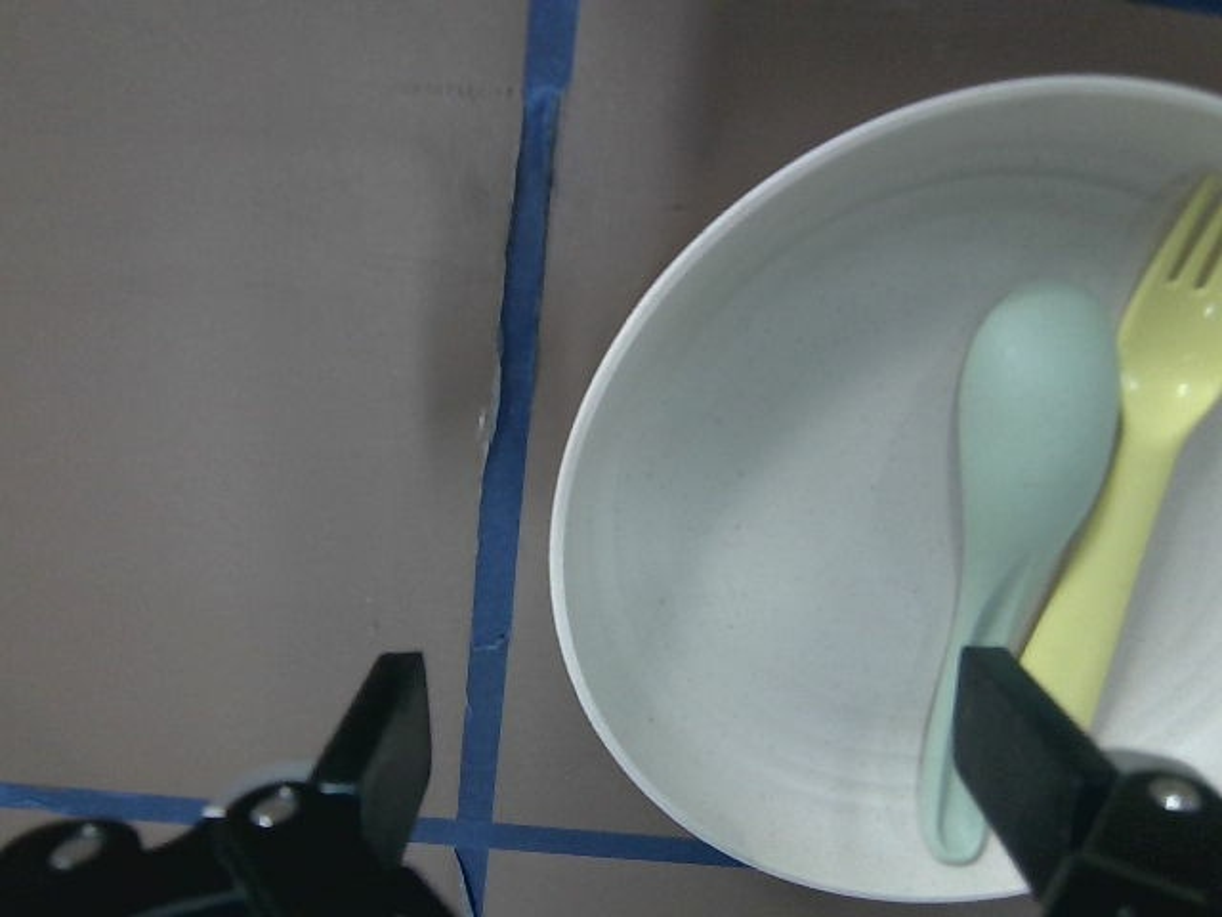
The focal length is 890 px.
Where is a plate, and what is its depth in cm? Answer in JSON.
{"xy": [757, 514], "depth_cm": 22.1}
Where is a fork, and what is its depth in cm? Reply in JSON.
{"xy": [1173, 319], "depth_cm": 19.4}
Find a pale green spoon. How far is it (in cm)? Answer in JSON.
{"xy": [1041, 381], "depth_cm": 19.5}
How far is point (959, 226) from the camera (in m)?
0.198
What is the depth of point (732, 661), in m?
0.237
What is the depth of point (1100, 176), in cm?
19.5
